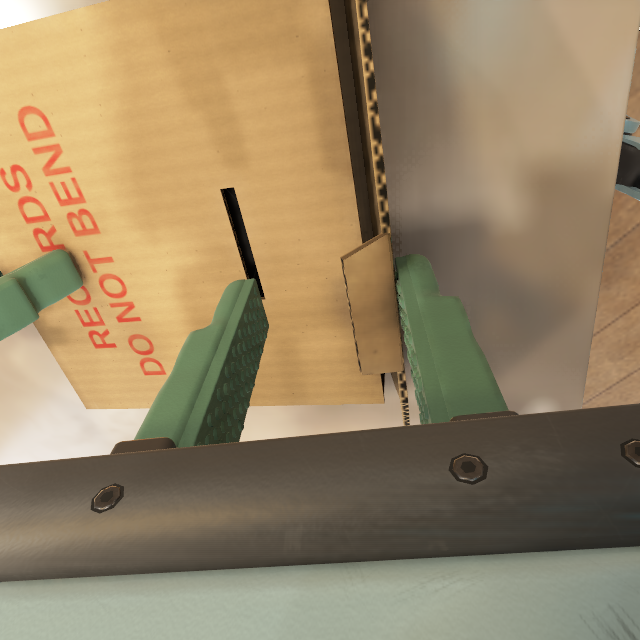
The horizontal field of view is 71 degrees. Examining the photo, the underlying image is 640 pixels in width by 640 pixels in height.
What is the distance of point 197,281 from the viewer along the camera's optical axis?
0.220m

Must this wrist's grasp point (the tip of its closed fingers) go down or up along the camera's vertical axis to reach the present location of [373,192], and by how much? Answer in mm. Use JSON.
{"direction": "up", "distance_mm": 45}

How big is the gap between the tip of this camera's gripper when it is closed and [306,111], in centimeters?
7.2

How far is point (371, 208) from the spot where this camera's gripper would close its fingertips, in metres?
0.072

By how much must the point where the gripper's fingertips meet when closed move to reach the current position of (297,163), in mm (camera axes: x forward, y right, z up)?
(28, -12, 54)

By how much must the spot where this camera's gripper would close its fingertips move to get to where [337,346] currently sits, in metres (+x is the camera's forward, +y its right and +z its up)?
(0.076, 0.006, -0.023)

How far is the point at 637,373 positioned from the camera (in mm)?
1304

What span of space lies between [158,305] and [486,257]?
168 mm

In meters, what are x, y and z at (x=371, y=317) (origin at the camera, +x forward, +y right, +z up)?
(0.138, 0.016, 0.001)

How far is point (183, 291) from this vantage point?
0.225 metres

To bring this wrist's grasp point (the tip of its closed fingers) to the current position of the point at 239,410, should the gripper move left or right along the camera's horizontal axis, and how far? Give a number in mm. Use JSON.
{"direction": "left", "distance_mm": 24}

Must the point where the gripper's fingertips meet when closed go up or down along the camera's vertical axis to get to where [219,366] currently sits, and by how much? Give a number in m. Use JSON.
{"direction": "down", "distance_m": 0.021}

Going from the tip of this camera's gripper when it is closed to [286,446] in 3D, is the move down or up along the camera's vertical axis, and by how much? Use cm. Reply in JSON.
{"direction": "down", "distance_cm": 2.8}

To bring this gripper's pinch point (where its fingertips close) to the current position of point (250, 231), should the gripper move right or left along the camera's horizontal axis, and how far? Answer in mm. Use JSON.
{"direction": "left", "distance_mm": 34}

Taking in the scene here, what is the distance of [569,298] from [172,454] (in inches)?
8.62

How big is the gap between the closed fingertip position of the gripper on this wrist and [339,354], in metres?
0.084

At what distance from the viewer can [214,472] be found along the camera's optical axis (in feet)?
0.212

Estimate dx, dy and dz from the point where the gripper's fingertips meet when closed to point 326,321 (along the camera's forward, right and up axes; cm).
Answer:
(6.9, 0.0, -1.0)

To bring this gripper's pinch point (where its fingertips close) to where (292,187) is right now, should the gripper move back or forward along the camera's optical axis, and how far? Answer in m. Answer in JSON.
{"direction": "forward", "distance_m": 0.034}

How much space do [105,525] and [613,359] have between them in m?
1.514
